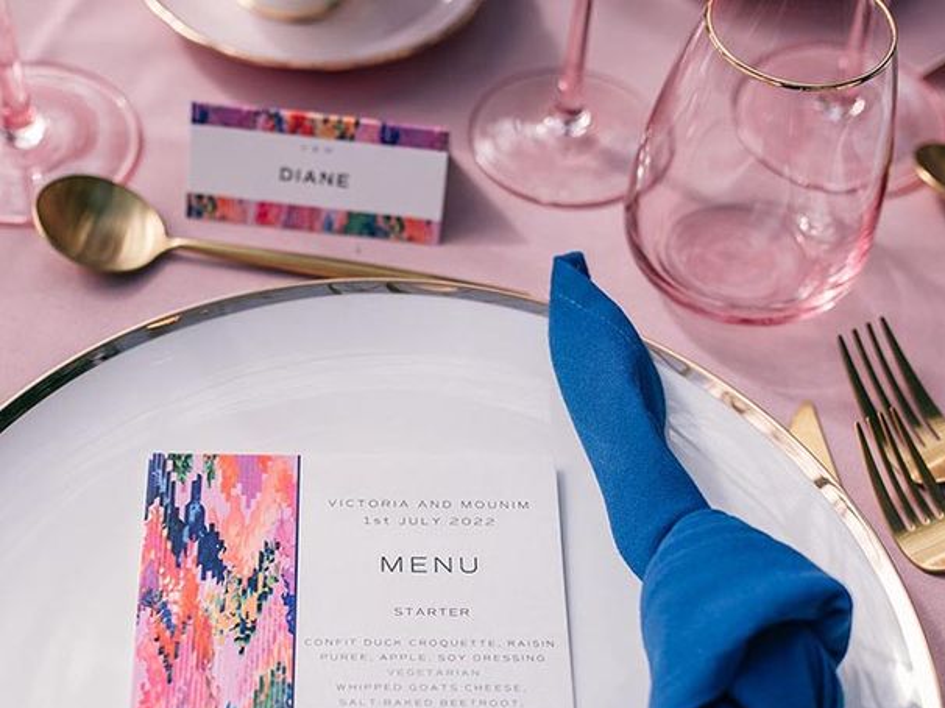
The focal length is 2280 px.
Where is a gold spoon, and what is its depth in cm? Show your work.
Pixel: (145, 237)
Edges: (33, 209), (435, 278)
Apparent span = sqrt((435 - 33)^2 + (278 - 209)^2) = 408 px
True span: about 14.8 cm
Distance from the camera = focal length * true span / apparent span = 2280 * 14.8 / 408 = 82.7 cm
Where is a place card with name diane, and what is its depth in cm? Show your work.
Pixel: (318, 172)
Edges: (191, 159), (443, 187)
Apparent span = sqrt((443 - 191)^2 + (187 - 159)^2) = 254 px
True span: about 9.4 cm
Distance from the camera = focal length * true span / apparent span = 2280 * 9.4 / 254 = 84.4 cm
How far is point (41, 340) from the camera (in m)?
0.801
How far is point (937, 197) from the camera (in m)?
0.918
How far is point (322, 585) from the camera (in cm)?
71.4
